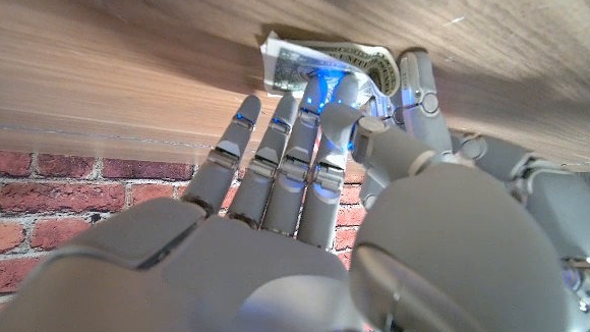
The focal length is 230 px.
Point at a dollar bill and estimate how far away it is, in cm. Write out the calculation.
Position in the image: (296, 58)
Endpoints: (264, 65), (399, 84)
Size in pixels = √((399 − 264)² + (84 − 65)²) = 136 px
True size ≈ 7.0 cm
Depth = focal length × true size / size in pixels = 230 × 7.0 / 136 = 11.8 cm
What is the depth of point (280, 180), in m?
0.099
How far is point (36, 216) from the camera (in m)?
0.468
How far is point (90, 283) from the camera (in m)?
0.051
